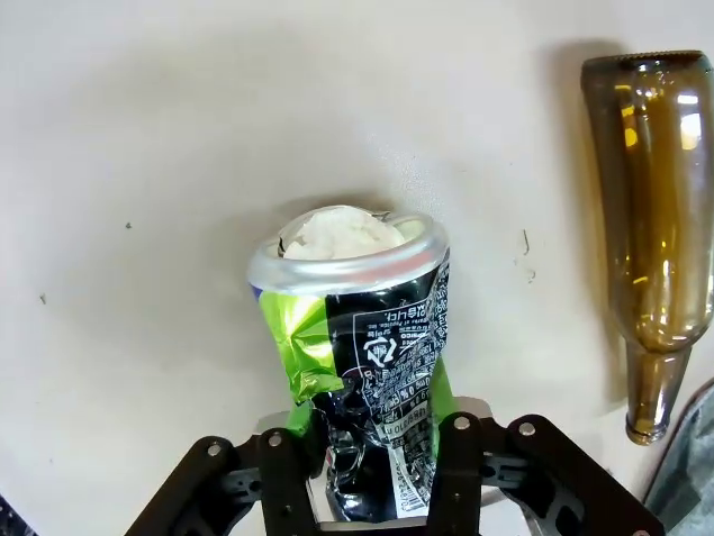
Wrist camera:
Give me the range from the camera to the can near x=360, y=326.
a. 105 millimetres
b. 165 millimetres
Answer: a
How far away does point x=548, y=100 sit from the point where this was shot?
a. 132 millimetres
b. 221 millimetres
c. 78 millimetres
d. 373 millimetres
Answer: a
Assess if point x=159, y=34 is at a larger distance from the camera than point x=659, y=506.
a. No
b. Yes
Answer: a
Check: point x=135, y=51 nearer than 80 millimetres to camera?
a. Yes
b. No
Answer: b
